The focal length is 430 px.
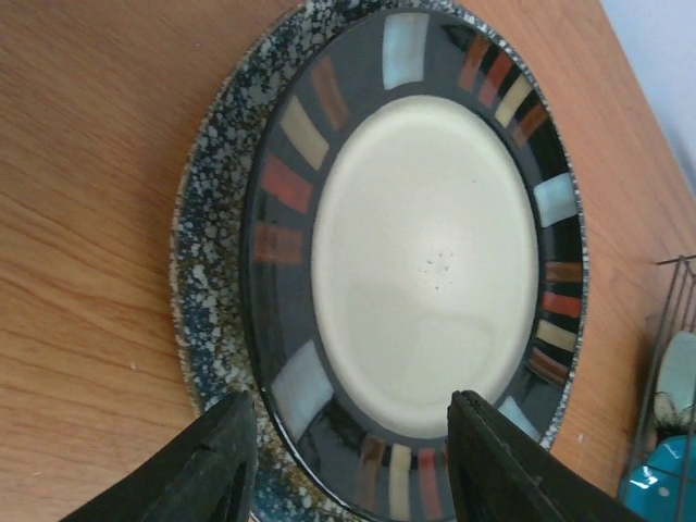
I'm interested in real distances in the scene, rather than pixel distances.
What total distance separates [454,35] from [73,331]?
19.2cm

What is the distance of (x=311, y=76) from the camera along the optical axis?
14.2 cm

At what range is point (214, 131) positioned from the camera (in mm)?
139

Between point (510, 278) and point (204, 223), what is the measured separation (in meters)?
0.17

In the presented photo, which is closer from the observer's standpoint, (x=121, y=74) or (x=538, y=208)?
(x=121, y=74)

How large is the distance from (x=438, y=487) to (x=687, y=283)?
1.612 ft

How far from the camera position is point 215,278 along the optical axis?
14.5 cm

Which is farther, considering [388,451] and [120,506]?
[388,451]

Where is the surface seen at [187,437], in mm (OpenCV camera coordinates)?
(-26, 29, 70)

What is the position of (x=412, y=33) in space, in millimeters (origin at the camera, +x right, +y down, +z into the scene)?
(28, -95, 175)

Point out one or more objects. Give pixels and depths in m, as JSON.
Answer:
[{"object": "wooden tabletop", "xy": [98, 163], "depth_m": 0.136}, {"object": "grey speckled plate", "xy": [209, 252], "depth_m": 0.142}]

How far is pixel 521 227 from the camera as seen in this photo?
0.25 metres

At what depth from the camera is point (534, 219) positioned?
24.8cm

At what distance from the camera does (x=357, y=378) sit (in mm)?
173

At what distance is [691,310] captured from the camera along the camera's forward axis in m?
0.50

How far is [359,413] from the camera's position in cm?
16.9

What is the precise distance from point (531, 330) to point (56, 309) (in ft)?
0.75
